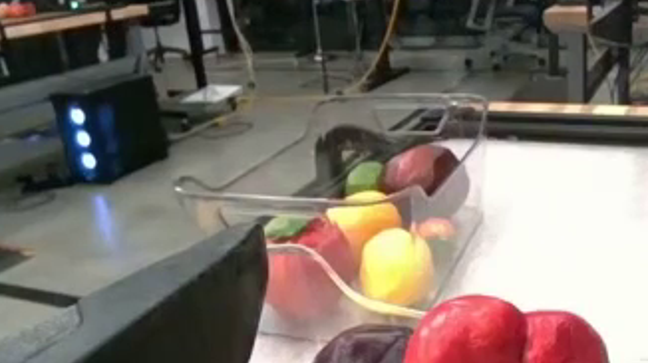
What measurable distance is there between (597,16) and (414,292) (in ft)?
0.950

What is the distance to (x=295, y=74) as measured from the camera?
518.6 centimetres

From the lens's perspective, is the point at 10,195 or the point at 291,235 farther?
the point at 10,195

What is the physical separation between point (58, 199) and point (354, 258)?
3.071 metres

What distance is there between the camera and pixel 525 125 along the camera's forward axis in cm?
77.5

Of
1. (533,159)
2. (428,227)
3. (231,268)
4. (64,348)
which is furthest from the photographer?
(533,159)

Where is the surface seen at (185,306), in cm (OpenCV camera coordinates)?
(-1.6, 1.5, 8.4)

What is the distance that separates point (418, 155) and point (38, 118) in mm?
3323

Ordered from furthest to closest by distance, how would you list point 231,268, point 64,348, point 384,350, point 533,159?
1. point 533,159
2. point 384,350
3. point 231,268
4. point 64,348

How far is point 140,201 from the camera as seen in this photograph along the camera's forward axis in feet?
10.123

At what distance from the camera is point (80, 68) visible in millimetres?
3564

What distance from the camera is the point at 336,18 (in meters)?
4.831

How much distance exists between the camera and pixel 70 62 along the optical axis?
357.9 centimetres

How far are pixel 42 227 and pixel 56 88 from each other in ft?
2.495

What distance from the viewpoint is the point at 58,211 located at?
3.116 meters

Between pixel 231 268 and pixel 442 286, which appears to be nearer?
pixel 231 268

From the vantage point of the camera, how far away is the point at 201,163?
11.435 ft

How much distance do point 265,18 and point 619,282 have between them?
4923 millimetres

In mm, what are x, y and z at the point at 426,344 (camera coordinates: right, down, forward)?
(33, 51, 202)

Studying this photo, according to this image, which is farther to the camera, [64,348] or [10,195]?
[10,195]

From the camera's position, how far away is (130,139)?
3424 mm

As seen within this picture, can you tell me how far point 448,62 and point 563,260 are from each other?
14.873 feet

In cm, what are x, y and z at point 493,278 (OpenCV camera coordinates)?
(12.7, 7.3, 47.0)
